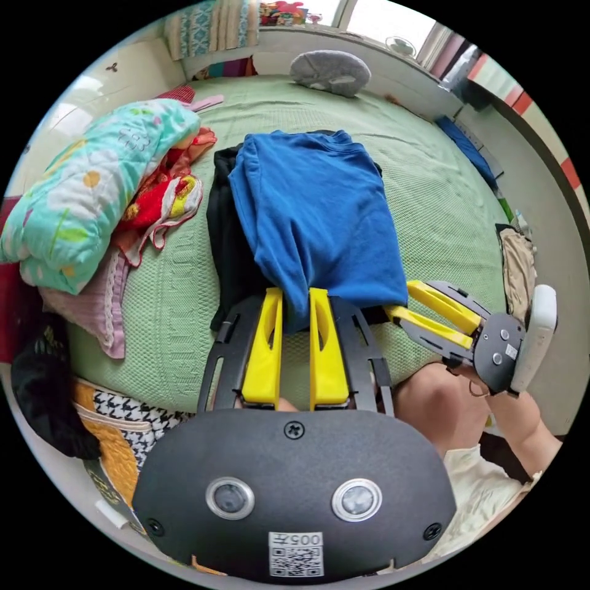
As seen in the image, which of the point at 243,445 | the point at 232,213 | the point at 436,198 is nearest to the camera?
the point at 243,445

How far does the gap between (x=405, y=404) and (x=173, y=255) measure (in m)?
0.50

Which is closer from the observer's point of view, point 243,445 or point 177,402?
point 243,445

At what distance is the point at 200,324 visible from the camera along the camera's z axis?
224 millimetres

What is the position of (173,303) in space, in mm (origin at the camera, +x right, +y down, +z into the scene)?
(-189, 8, 221)

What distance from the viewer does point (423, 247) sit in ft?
0.99

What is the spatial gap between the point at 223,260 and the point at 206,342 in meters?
0.12

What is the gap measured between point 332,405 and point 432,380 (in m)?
0.33

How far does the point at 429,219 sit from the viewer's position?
1.054ft

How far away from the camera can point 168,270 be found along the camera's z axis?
228 millimetres

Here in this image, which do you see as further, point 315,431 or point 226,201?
point 226,201

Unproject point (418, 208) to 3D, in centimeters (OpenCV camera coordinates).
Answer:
(29.1, -21.7, 32.1)

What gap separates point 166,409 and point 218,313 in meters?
0.21

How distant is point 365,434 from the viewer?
44mm

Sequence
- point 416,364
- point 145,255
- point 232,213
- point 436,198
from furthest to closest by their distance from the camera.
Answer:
point 436,198
point 416,364
point 145,255
point 232,213

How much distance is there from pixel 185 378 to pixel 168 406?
0.08m

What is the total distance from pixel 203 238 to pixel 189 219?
54 millimetres

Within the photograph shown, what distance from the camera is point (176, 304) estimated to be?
0.22 m

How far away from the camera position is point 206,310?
0.23 meters

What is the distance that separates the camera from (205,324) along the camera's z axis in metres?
0.23

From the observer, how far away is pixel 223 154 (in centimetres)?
21.7

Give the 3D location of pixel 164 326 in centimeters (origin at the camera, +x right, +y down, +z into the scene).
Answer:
(-19.9, 4.1, 21.0)

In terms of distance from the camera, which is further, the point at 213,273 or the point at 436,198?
the point at 436,198
